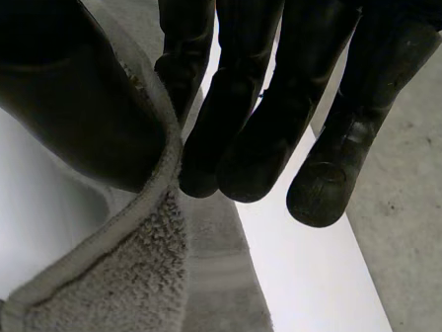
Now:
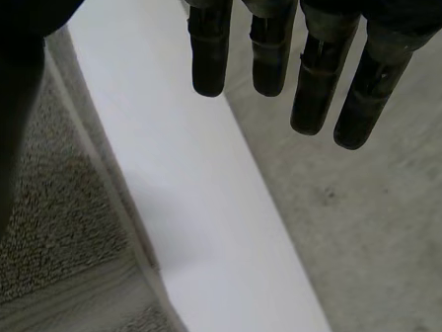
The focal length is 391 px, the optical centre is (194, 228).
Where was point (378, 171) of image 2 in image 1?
[431, 190]
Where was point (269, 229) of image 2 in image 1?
[338, 231]
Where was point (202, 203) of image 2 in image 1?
[283, 209]
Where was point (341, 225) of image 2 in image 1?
[399, 232]
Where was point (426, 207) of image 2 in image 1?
out of view
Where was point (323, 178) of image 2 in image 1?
[386, 193]
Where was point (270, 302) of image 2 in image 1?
[329, 283]
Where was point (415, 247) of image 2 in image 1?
out of view
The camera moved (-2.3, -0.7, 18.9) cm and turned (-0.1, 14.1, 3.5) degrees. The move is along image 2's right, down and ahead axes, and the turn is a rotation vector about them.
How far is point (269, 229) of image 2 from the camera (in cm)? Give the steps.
In image 1: (338, 231)
Lens distortion: small
Without the rotation = (338, 231) rotated by (0.1, -14.1, -3.5) degrees = (236, 225)
Shift in x = 236 − 269 = -33 px
Pixels from centre = 236 − 194 = 42 px
Depth = (focal length × move right − pixels from centre × move ahead) / shift = (391 × (-2.3) − 42 × 18.9) / (-33) = (-899.3 − 793.8) / (-33) = -1693.1 / (-33) = 51.3 cm
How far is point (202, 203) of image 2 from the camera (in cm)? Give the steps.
In image 1: (283, 209)
Lens distortion: small
Without the rotation = (283, 209) rotated by (0.1, -14.1, -3.5) degrees = (184, 206)
Shift in x = 184 − 202 = -18 px
Pixels from centre = 184 − 194 = -10 px
Depth = (focal length × move right − pixels from centre × move ahead) / shift = (391 × (-2.3) − (-10) × 18.9) / (-18) = (-899.3 − (-189)) / (-18) = -710.3 / (-18) = 39.5 cm
